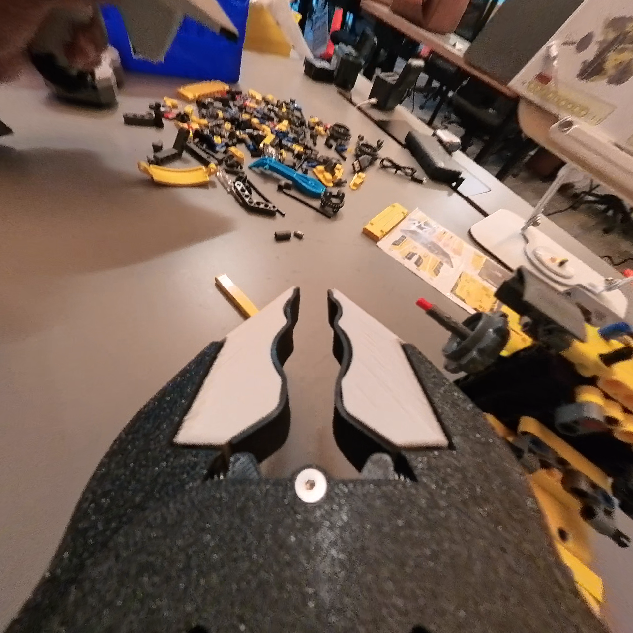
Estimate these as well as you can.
Is the spot at pixel (429, 45) more in the foreground than the spot at pixel (329, 142)?
no
Is the spot at pixel (393, 230) more in the foreground than the spot at pixel (491, 206)?
yes
Is the spot at pixel (295, 14) more in the foreground than the spot at pixel (595, 102)?
no
Depth reading at the spot at pixel (389, 361)?
3.4 in
distance from the spot at pixel (491, 206) to the spot at pixel (329, 142)?
11.8 in
